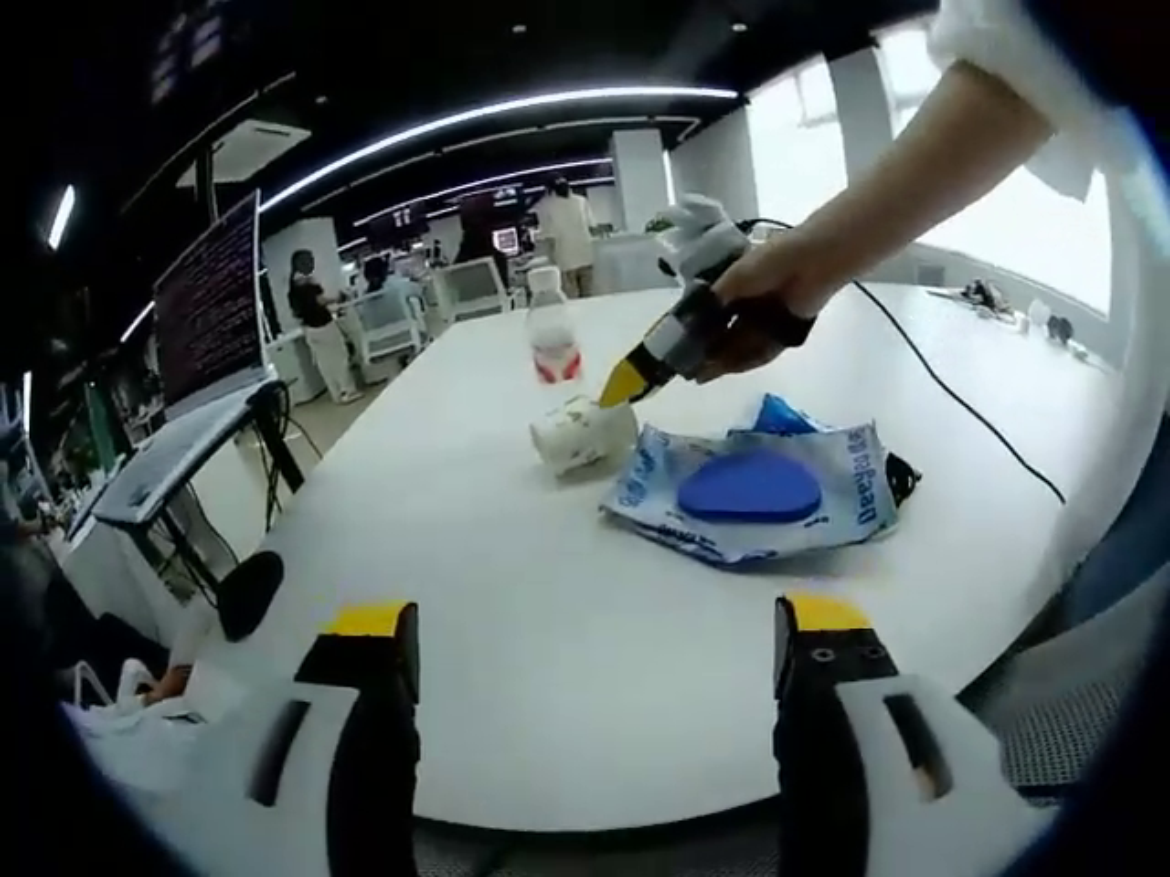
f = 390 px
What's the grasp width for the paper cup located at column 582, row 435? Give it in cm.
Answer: 6.2 cm
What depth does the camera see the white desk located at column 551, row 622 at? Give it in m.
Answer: 0.221 m
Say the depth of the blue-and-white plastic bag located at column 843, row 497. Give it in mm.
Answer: 222 mm
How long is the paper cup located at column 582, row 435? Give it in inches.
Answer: 3.7 in
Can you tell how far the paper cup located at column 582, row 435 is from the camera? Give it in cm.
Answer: 33.1 cm
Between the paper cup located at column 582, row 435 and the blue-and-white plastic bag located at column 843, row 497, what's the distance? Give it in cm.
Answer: 21.5 cm
